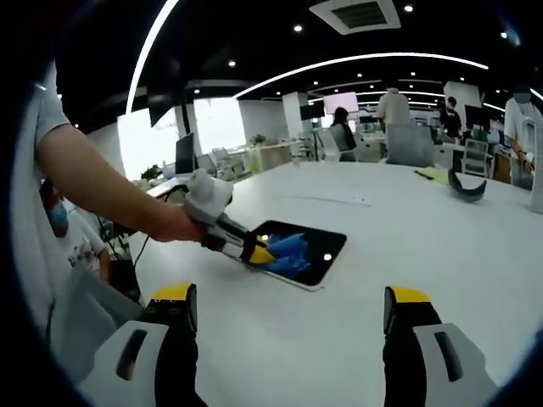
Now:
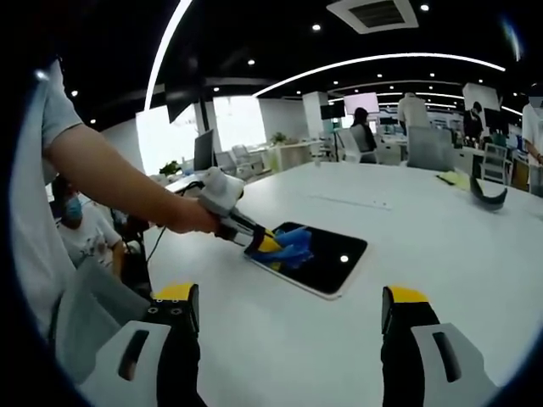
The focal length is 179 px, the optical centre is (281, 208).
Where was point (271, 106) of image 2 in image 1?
[251, 107]
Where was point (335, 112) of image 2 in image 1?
[315, 112]
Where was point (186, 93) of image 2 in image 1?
[167, 96]
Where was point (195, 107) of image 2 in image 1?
[176, 110]
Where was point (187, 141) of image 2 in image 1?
[168, 144]
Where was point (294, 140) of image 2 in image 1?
[274, 141]
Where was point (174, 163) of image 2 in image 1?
[155, 167]
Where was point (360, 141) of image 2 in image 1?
[339, 140]
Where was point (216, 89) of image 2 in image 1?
[197, 91]
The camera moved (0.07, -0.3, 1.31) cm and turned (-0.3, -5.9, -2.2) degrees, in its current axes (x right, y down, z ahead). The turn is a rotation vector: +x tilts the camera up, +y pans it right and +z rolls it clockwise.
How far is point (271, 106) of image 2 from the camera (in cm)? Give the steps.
In image 1: (251, 107)
Lens distortion: too large to triangulate
Estimated depth ≈ 545.6 cm
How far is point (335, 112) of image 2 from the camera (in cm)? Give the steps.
In image 1: (315, 112)
Lens distortion: too large to triangulate
Estimated depth ≈ 352.5 cm
